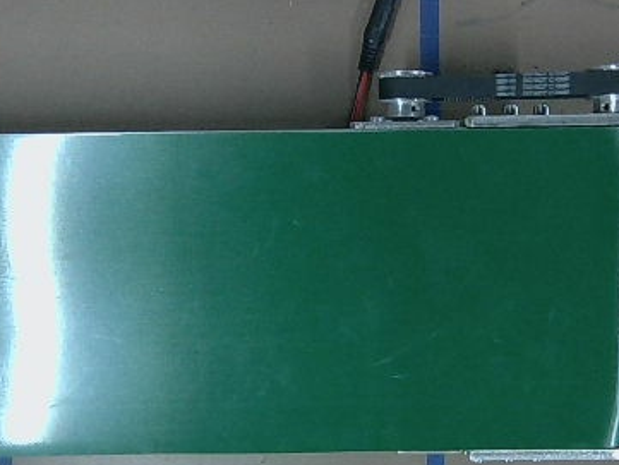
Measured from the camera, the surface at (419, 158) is 0.360 m away.
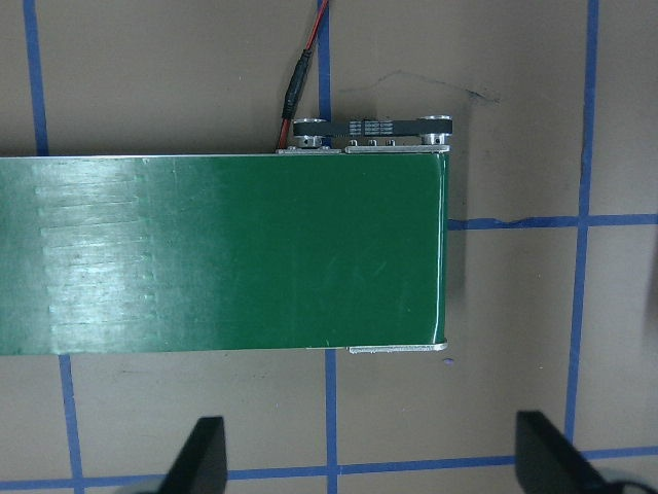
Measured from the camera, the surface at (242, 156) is 0.356 m away.
